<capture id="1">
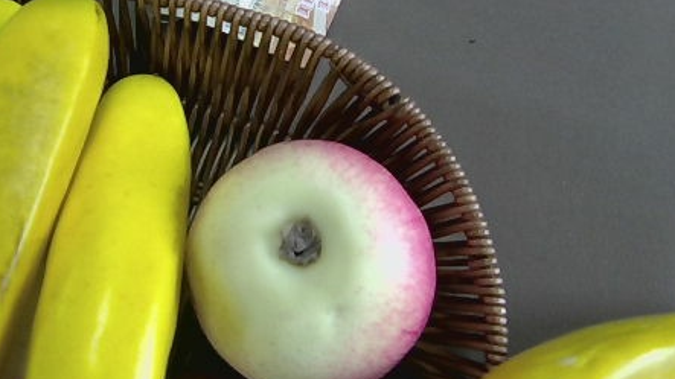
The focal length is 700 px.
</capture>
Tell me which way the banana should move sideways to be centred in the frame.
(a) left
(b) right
(b)

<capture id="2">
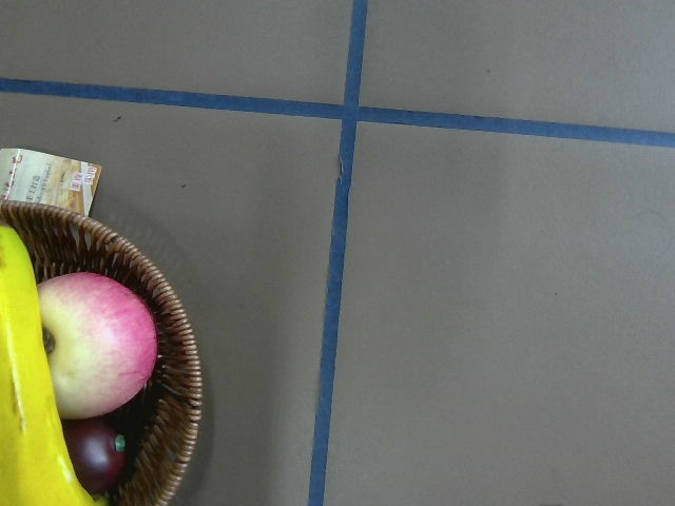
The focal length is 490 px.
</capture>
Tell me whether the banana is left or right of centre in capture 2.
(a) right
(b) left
(b)

